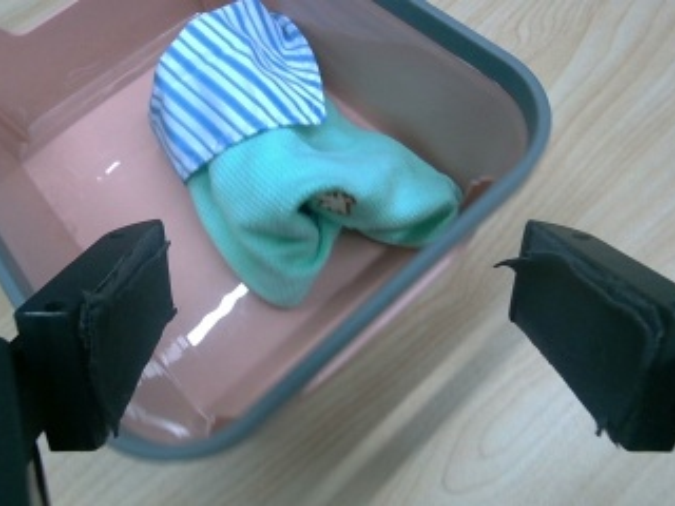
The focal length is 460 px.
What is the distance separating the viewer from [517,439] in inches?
8.16

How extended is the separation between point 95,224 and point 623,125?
306 millimetres

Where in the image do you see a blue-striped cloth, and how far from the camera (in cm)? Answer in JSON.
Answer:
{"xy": [230, 79], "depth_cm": 22.2}

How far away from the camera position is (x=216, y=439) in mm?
127

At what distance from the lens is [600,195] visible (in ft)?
0.823

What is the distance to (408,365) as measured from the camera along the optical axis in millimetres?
222

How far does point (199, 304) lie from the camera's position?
23.6 centimetres

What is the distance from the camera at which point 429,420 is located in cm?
21.2

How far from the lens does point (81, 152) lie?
0.277m

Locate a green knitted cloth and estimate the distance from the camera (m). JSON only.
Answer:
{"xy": [325, 218], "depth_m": 0.212}

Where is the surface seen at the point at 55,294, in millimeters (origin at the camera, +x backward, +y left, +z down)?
(-70, 45, 7)

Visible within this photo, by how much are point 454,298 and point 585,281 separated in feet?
0.505

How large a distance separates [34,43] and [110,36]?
4.6 cm

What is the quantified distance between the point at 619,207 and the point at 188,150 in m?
0.223

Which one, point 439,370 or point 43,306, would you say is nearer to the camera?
point 43,306

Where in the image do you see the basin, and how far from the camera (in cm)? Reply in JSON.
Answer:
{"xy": [496, 87], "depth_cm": 18.4}

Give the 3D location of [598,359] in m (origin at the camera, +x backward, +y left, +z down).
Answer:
(-0.080, -0.044, 0.018)

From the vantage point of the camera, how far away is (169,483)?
20.6cm

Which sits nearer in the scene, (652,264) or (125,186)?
(652,264)

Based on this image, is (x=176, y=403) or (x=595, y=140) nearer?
(x=176, y=403)
